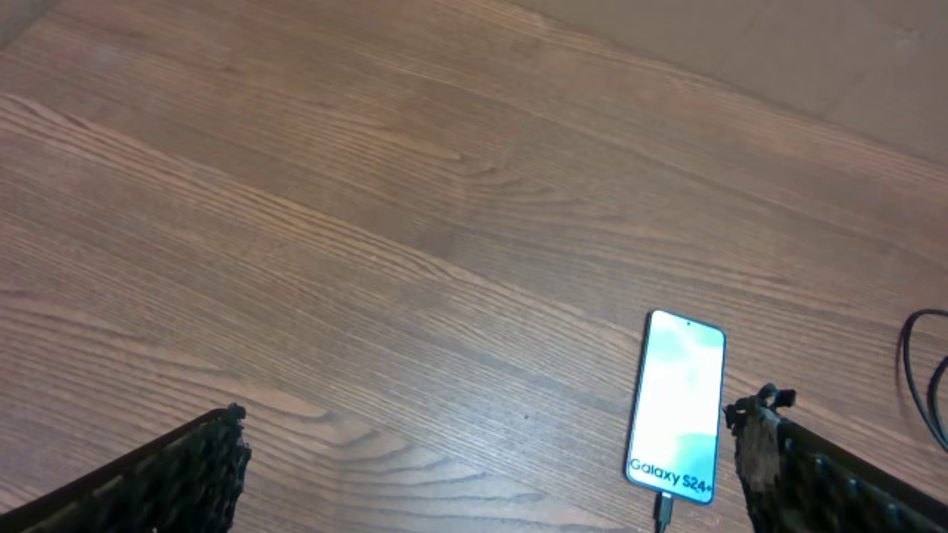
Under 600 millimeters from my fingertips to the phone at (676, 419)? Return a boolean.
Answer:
true
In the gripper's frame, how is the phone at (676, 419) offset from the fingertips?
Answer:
right by 175 millimeters, down by 230 millimeters, forward by 246 millimeters
